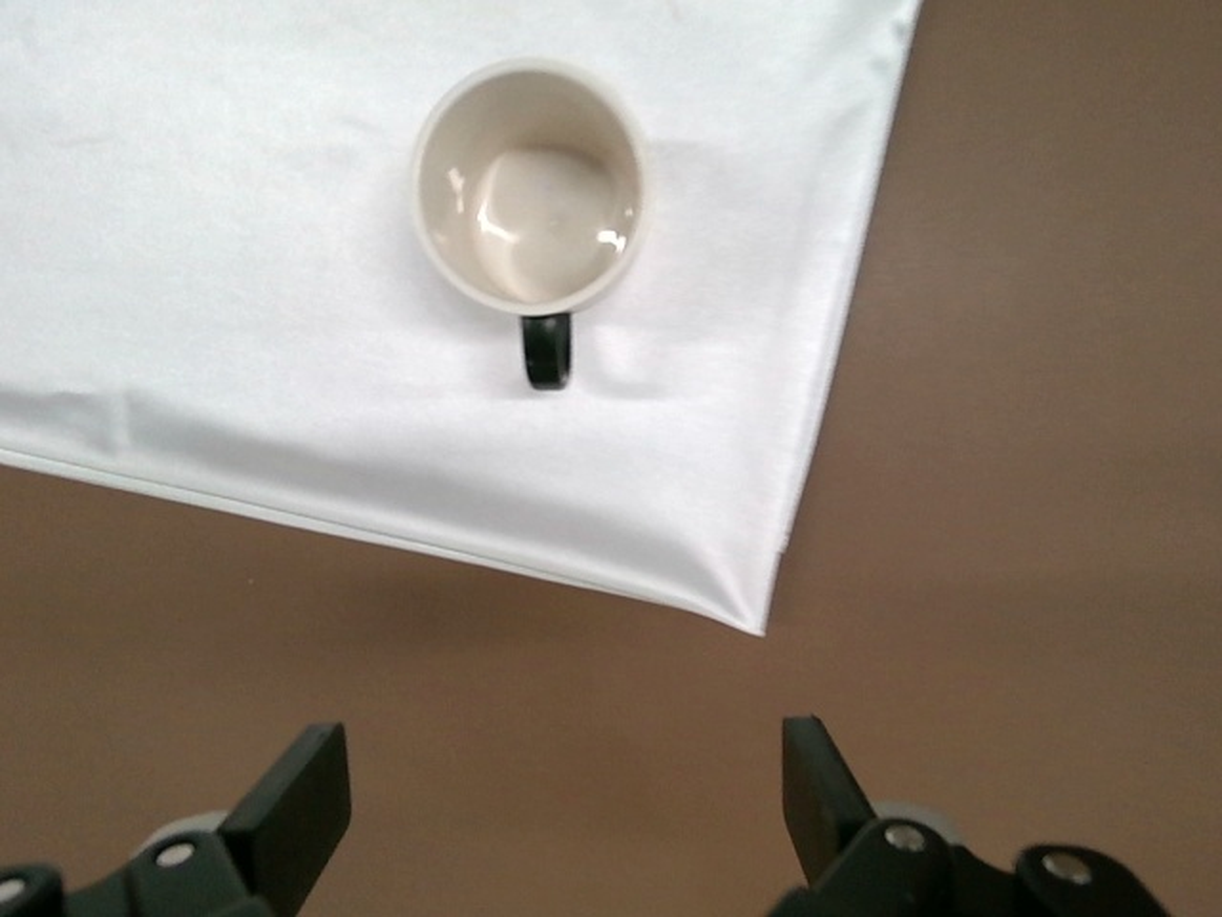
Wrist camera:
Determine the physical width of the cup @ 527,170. 10.8 cm
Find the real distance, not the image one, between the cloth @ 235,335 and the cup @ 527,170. 17.1 cm
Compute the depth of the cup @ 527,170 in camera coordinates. 36.1 cm
